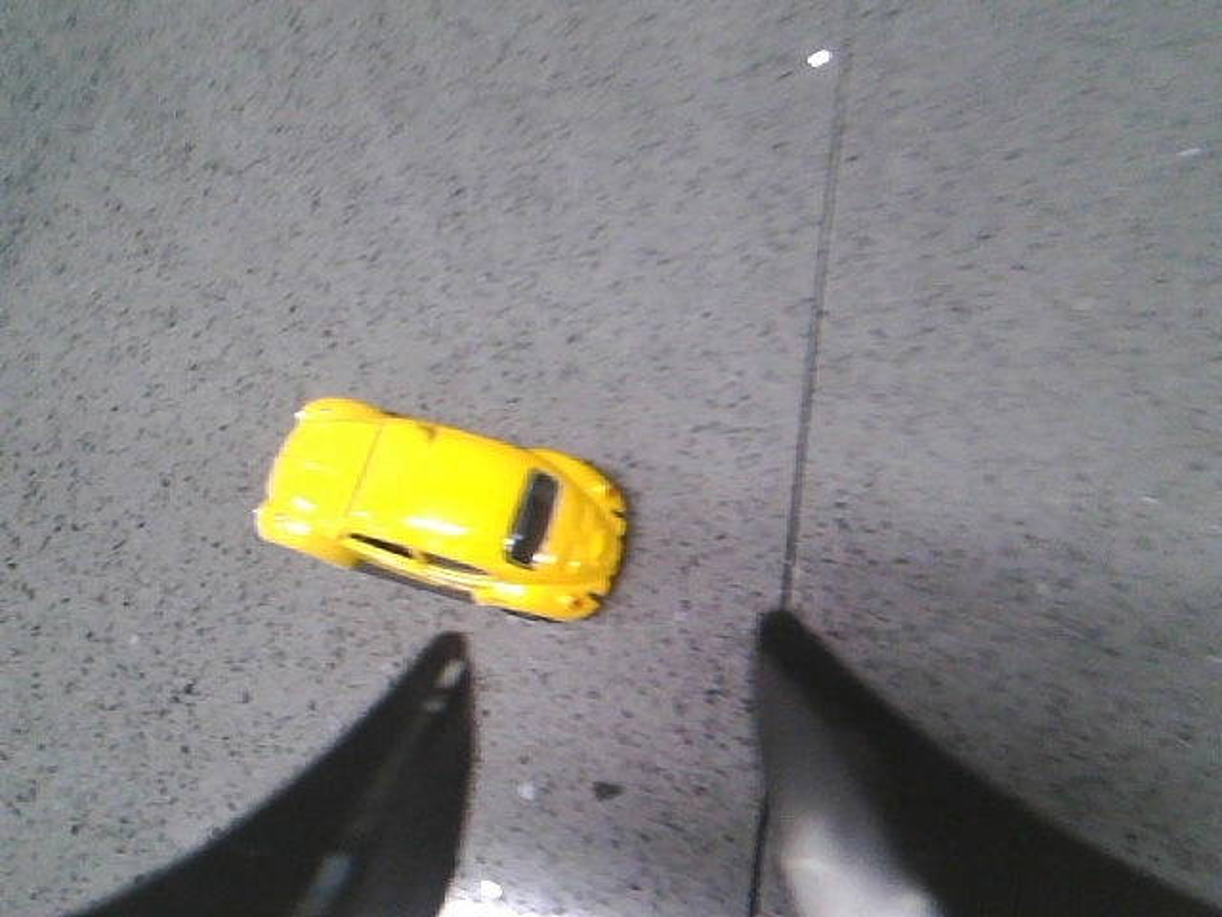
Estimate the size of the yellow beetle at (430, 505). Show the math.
Real size ≈ 10.2 cm
Edges: (276, 466), (622, 554)
Size in pixels = √((622 − 276)² + (554 − 466)²) = 357 px
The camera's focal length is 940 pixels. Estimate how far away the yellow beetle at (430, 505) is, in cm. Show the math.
Distance from the camera = focal length × real size ÷ size in pixels = 940 × 10.2 ÷ 357 = 26.9 cm
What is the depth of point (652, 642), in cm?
26.6
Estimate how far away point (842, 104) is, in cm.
32.6
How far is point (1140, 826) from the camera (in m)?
0.24
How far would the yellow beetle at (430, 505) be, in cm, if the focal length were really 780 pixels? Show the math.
Distance from the camera = focal length × real size ÷ size in pixels = 780 × 10.2 ÷ 357 = 22.3 cm
